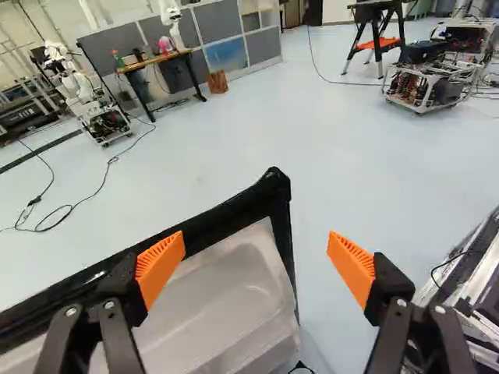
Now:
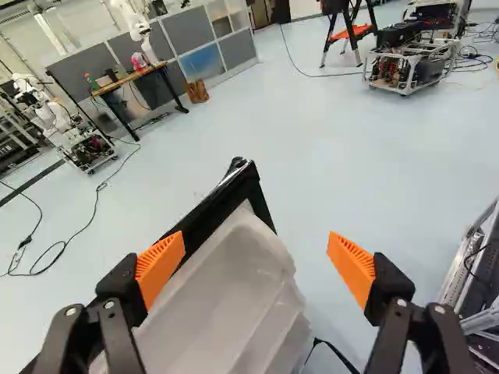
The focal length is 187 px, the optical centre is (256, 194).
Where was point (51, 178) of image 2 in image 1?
[67, 145]
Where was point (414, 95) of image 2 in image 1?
[429, 114]
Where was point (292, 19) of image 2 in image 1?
[323, 23]
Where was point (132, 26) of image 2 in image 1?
[164, 10]
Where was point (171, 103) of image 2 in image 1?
[191, 90]
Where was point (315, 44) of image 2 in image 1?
[340, 51]
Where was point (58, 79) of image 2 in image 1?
[86, 51]
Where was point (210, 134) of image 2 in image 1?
[223, 125]
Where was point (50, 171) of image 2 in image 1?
[67, 138]
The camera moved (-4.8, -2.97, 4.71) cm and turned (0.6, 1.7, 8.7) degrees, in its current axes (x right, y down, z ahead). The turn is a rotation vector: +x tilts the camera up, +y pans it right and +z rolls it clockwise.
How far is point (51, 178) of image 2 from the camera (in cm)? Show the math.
Same point in image 1: (67, 145)
Lens distortion: too large to triangulate
Estimated depth ≈ 264.7 cm
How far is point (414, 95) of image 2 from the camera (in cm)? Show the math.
Same point in image 1: (429, 114)
Lens distortion: small
Without the rotation = (429, 114) rotated by (-0.6, -1.7, -8.7) degrees = (405, 94)
Parallax in x = 405 − 414 = -9 px, too small to triangulate
Estimated depth ≈ 171.8 cm
